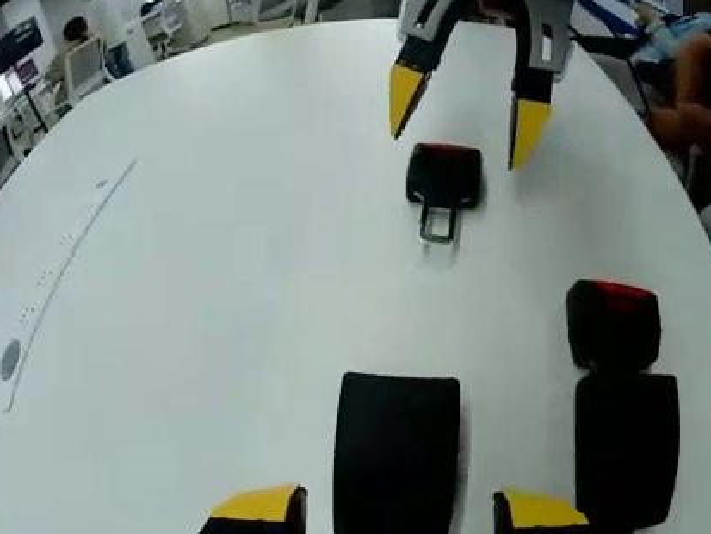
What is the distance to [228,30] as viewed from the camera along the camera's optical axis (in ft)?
8.46

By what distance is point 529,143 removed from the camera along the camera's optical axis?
20.2 cm

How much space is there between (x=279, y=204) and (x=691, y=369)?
300mm

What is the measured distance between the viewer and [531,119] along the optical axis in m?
0.20

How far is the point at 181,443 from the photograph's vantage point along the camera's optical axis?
0.16 meters

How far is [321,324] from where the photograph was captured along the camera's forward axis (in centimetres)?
19.6

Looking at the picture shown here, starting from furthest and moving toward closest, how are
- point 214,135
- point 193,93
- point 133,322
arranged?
point 193,93, point 214,135, point 133,322

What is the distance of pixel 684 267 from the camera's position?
187 millimetres

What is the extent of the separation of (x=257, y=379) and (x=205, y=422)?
0.04 meters

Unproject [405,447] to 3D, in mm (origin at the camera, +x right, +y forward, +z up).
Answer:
(18, 125, -68)

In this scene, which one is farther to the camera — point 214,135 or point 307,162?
point 214,135

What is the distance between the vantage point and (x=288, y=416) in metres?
0.17

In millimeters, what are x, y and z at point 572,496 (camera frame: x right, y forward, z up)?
(100, 122, -105)

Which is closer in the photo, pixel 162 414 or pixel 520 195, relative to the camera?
pixel 162 414

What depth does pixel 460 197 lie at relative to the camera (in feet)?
0.73

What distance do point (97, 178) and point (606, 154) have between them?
549 millimetres

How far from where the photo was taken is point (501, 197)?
0.24 m

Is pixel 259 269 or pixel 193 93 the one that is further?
pixel 193 93

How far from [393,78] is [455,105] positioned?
0.14 m

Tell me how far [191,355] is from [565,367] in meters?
0.21

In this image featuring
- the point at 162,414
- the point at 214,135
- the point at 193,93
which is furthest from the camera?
the point at 193,93

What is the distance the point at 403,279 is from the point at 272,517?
5.89 inches

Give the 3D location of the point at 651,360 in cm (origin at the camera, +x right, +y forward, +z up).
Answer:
(15.0, 13.6, -4.3)
